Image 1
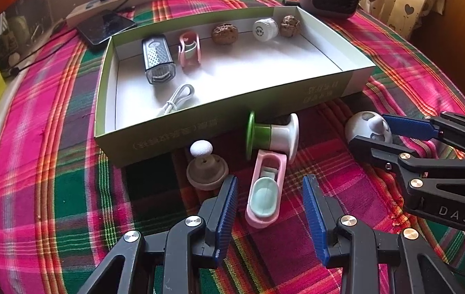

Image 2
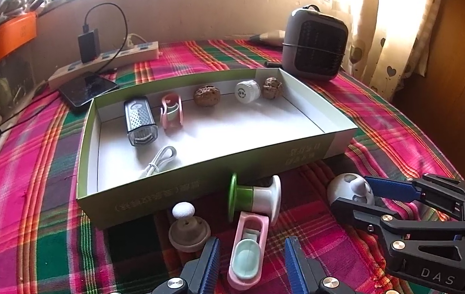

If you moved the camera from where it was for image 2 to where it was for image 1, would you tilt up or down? Down.
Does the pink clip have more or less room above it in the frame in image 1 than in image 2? Less.
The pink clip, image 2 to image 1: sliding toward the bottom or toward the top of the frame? Toward the top.
